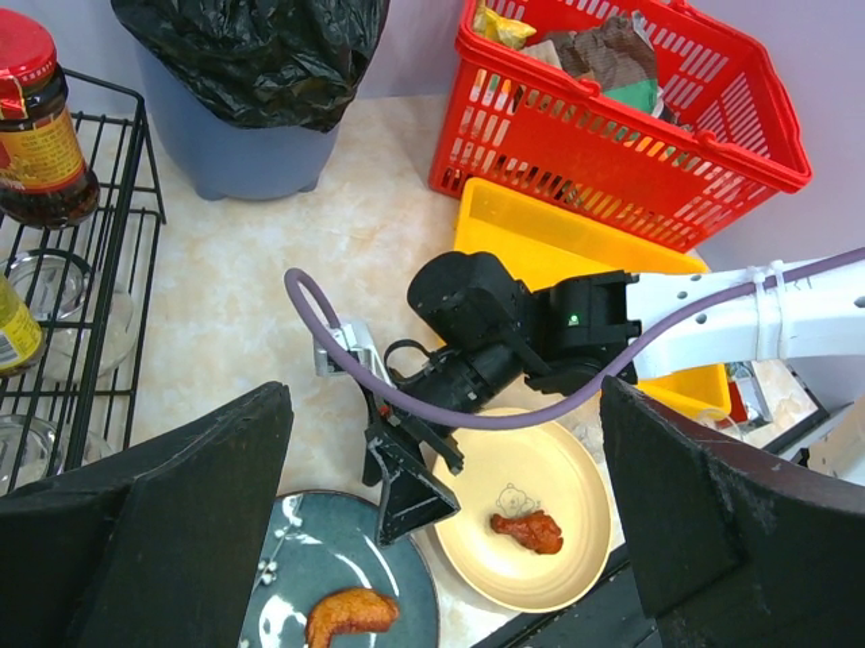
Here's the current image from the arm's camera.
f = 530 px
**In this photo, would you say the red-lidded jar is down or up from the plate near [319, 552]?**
up

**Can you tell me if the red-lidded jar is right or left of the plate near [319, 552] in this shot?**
left

